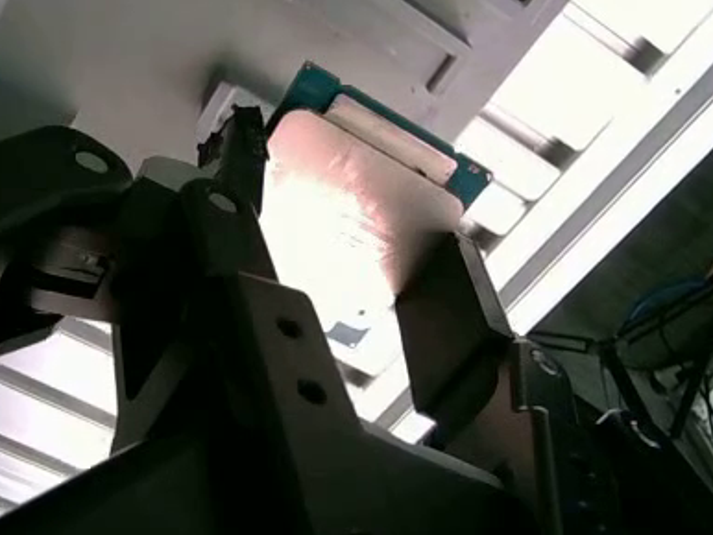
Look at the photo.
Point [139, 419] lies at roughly 10 centimetres from the camera.
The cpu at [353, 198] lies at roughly 15 centimetres from the camera.
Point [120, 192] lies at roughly 11 centimetres from the camera.
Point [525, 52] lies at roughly 23 centimetres from the camera.
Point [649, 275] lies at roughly 134 centimetres from the camera.
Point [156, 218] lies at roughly 11 centimetres from the camera.
